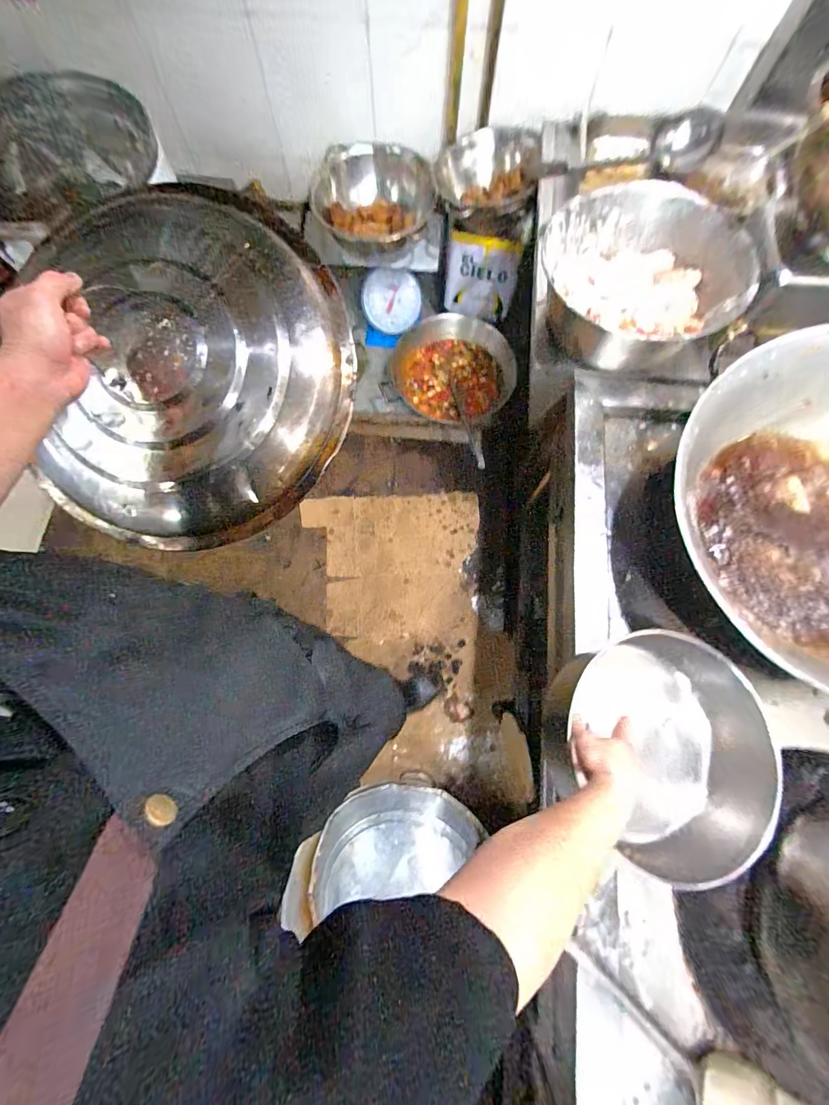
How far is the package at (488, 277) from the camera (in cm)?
134.4
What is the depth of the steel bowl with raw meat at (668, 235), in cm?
80.1
